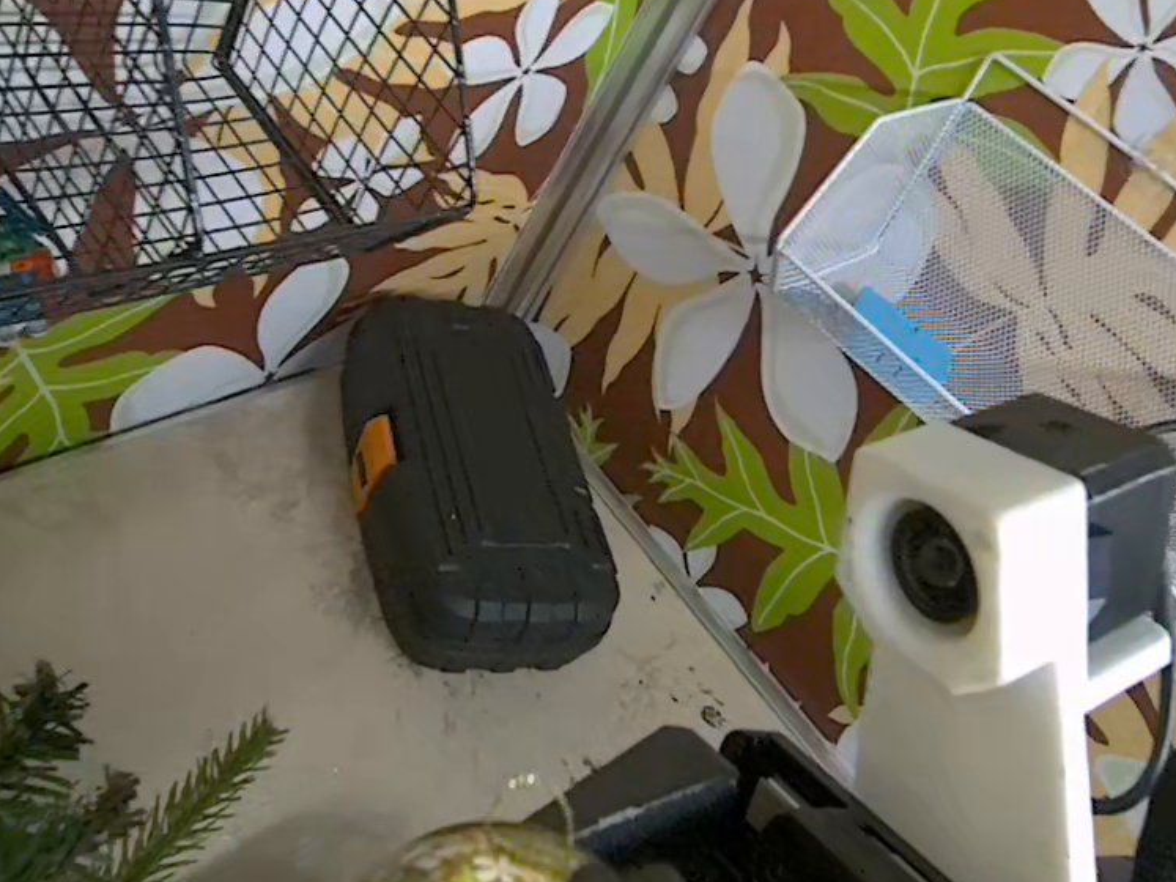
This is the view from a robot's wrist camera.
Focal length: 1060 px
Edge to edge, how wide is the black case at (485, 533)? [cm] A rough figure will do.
15
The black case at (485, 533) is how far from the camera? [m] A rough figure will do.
0.63
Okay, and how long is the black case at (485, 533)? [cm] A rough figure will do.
25
